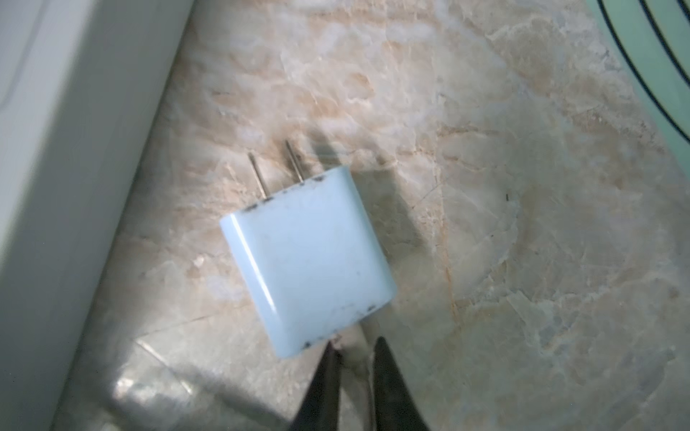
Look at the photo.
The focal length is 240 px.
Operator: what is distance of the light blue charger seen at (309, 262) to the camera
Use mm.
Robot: The depth is 73 millimetres.
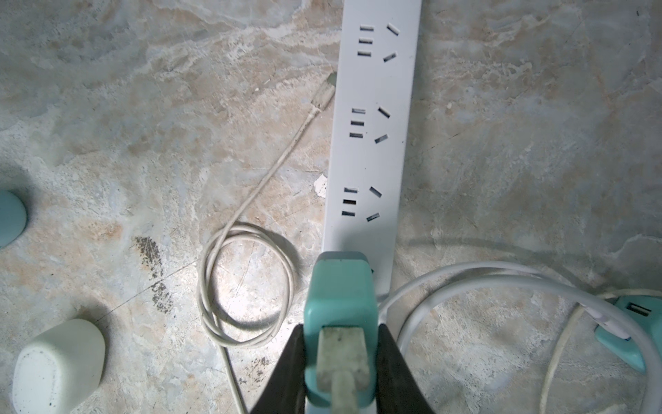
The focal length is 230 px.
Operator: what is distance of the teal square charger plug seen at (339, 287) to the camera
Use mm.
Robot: The depth is 82 millimetres.
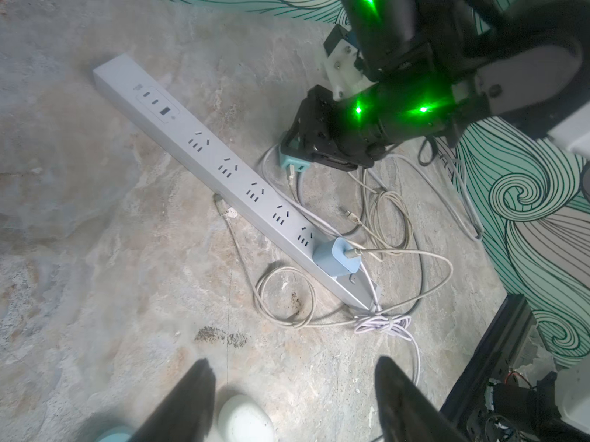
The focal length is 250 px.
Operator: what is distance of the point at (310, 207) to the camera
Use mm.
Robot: The depth is 388 millimetres.
